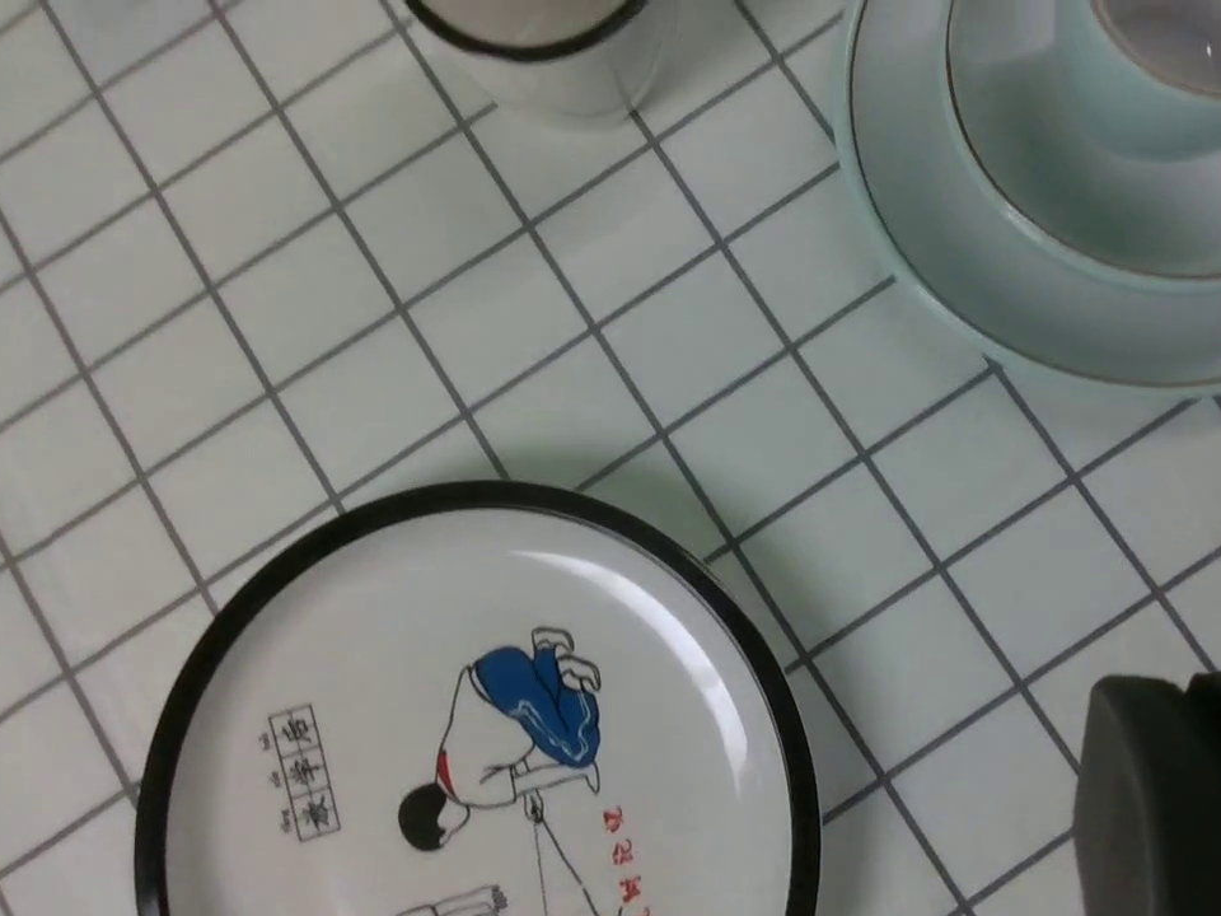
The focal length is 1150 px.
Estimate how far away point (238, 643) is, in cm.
32.9
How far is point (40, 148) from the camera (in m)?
0.377
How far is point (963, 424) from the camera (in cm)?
34.6
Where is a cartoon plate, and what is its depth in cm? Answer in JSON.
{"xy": [483, 729], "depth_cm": 33.4}
